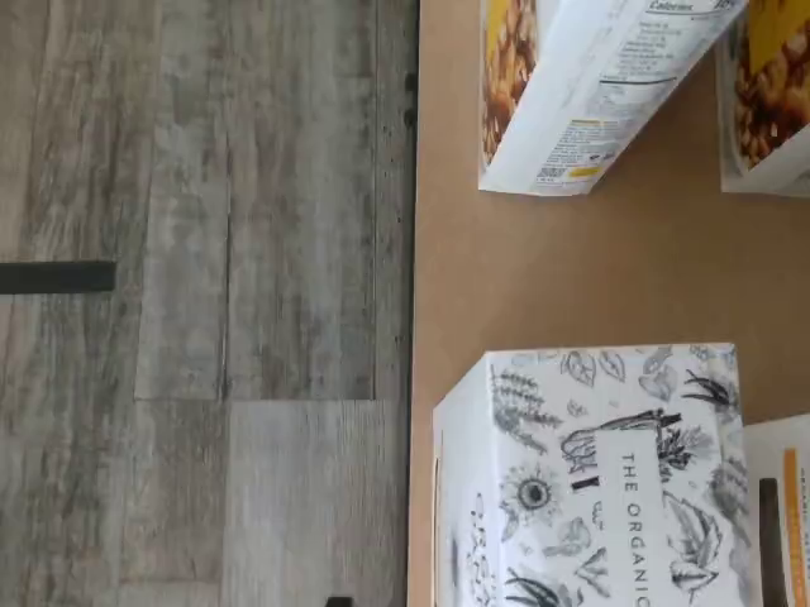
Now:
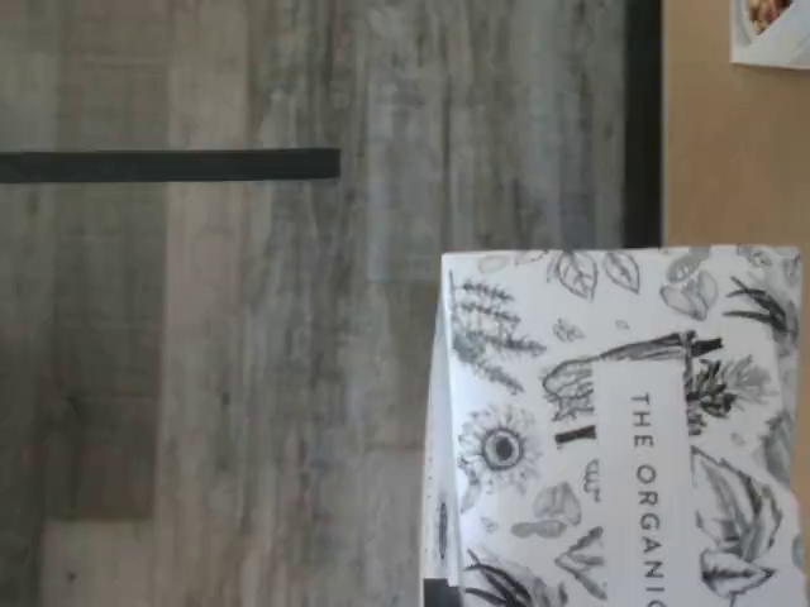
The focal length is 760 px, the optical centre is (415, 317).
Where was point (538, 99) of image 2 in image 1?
[322, 217]
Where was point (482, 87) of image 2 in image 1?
[267, 204]
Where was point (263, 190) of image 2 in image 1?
[32, 304]
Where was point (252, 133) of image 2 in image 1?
[25, 245]
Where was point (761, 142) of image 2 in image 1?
[505, 264]
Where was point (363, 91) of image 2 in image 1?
[144, 205]
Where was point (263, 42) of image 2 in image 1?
[45, 156]
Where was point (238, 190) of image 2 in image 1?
[6, 305]
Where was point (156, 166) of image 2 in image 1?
out of view
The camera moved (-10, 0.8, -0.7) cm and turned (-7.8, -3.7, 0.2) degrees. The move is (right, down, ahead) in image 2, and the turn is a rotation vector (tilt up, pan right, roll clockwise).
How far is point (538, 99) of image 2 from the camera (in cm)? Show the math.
Match in image 1: (322, 217)
Lens distortion: small
With the camera's turn undone = (322, 217) rotated by (7.8, 3.7, -0.2) degrees = (369, 110)
Parallax in x = 369 - 538 = -169 px
Pixels from centre = 369 - 415 = -46 px
Depth = (focal length * move right - pixels from centre * move ahead) / parallax = (760 * (-10) - (-46) * (-0.7)) / (-169) = (-7600 - 32.2) / (-169) = -7632.2 / (-169) = 45.2 cm
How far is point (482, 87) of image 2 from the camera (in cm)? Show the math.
Match in image 1: (267, 204)
Lens distortion: small
With the camera's turn undone = (267, 204) rotated by (7.8, 3.7, -0.2) degrees = (313, 98)
Parallax in x = 313 - 482 = -169 px
Pixels from centre = 313 - 415 = -102 px
Depth = (focal length * move right - pixels from centre * move ahead) / parallax = (760 * (-10) - (-102) * (-0.7)) / (-169) = (-7600 - 71.4) / (-169) = -7671.4 / (-169) = 45.4 cm
